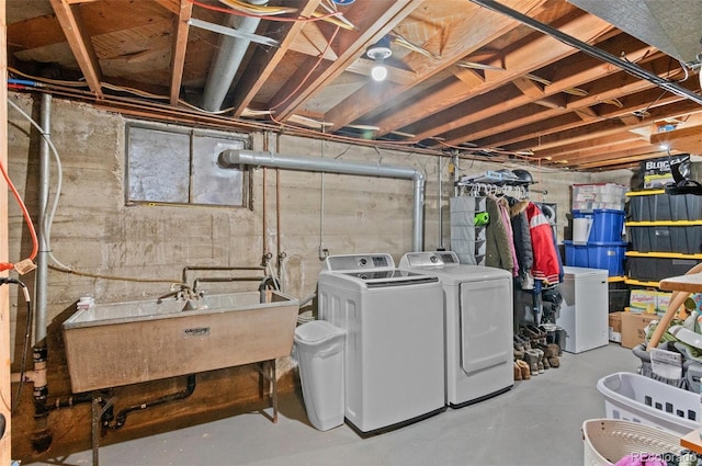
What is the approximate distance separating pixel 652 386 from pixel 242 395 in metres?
2.72

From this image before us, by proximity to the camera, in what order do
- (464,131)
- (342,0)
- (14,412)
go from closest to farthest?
(342,0) → (14,412) → (464,131)

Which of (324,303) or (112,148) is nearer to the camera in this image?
(112,148)

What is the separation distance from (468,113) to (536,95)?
618 mm

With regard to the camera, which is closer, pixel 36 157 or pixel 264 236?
pixel 36 157

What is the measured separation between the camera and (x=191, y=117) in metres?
2.85

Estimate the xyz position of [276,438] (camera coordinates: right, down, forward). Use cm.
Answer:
(-51, 141, 254)

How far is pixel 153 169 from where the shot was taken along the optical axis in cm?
282

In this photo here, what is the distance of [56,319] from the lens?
2469 mm

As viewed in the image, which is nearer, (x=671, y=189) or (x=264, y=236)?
(x=671, y=189)

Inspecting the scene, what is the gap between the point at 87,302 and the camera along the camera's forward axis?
2369 mm

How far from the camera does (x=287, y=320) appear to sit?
2.53 metres

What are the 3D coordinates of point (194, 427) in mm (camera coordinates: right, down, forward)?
(-1139, 1415, 2689)

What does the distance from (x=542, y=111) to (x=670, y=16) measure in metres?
1.71

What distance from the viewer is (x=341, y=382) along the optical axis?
2707 millimetres

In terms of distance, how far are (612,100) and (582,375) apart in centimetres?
249

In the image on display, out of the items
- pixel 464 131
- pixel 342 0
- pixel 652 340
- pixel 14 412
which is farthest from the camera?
pixel 464 131

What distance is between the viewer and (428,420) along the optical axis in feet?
9.01

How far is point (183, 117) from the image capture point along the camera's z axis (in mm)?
2818

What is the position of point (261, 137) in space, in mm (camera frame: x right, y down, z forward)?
(-765, -817, 3160)

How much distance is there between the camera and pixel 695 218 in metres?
4.09

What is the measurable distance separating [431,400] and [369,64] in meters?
2.38

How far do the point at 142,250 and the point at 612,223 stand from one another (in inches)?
208
